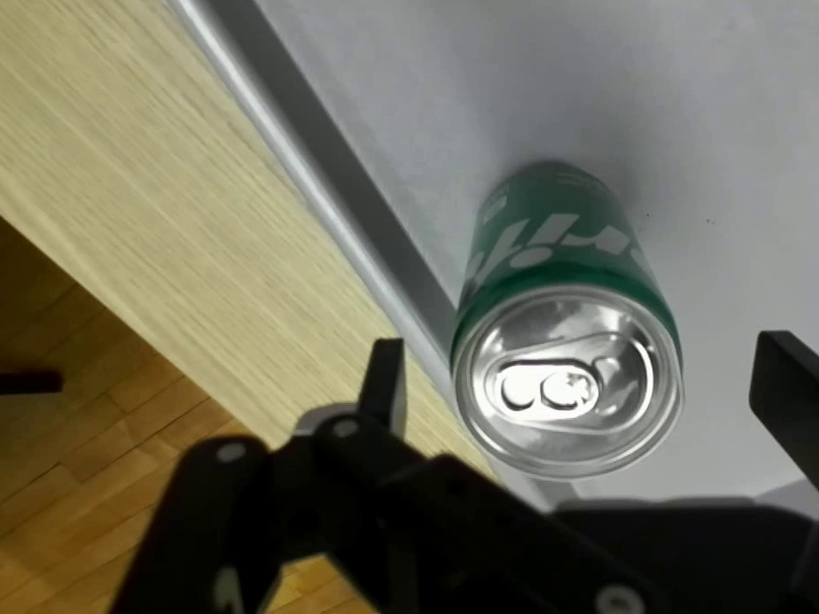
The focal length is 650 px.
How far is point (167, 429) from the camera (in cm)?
121.8
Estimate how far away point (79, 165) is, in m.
0.25
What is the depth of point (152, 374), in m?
1.17
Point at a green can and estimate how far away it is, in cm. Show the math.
Pixel: (566, 321)
Endpoints: (454, 334), (667, 305)
Apparent size = sqrt((667 - 454)^2 + (334 - 305)^2) = 215 px
Physical size: about 4.9 cm
Depth = focal length * physical size / apparent size = 650 * 4.9 / 215 = 14.8 cm
